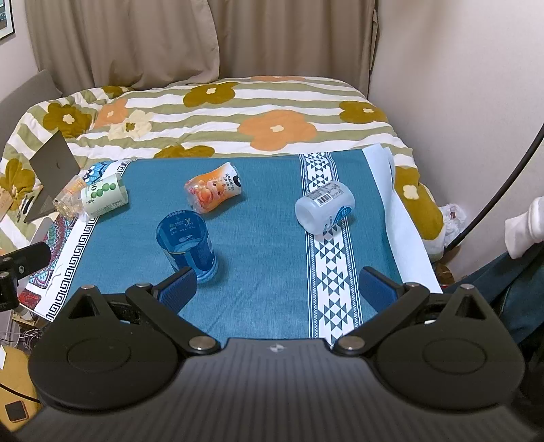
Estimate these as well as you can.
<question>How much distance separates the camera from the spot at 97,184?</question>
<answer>38.1 cm</answer>
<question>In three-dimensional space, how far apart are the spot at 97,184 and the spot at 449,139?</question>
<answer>103.8 cm</answer>
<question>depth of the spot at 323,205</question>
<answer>35.0 cm</answer>
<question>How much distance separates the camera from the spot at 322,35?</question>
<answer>119.3 cm</answer>
